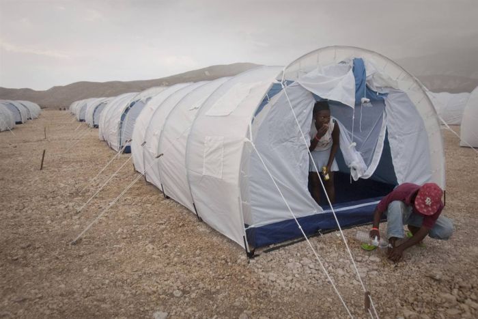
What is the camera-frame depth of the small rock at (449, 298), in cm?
352.5
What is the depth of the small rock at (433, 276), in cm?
391.6
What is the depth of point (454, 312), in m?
3.311
